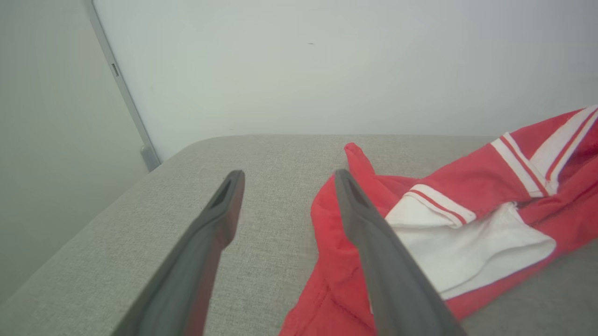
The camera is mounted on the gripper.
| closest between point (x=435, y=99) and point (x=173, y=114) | point (x=435, y=99) |
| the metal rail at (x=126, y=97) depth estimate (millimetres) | 728 |
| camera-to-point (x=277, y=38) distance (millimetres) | 568 |
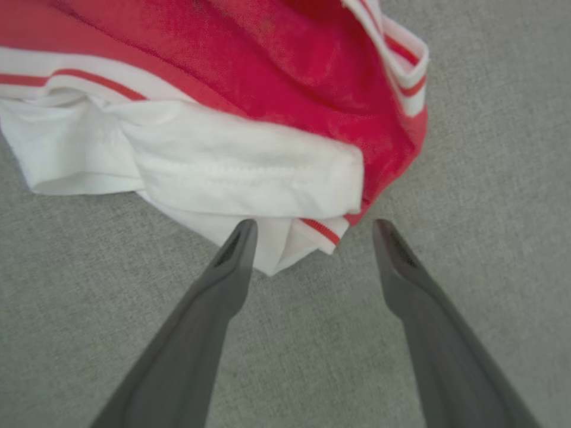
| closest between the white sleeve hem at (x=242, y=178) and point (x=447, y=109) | white sleeve hem at (x=242, y=178) |
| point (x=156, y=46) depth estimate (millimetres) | 108 |
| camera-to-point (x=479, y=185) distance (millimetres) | 141 |
